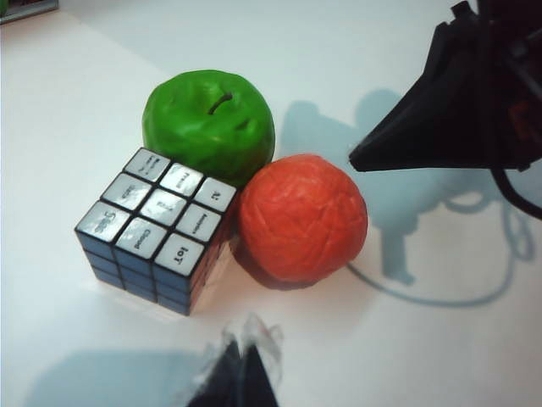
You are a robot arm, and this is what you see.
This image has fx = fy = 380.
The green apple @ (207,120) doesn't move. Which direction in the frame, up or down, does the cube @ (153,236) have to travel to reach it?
up

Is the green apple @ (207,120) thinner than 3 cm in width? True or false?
false

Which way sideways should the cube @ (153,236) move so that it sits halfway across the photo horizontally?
right

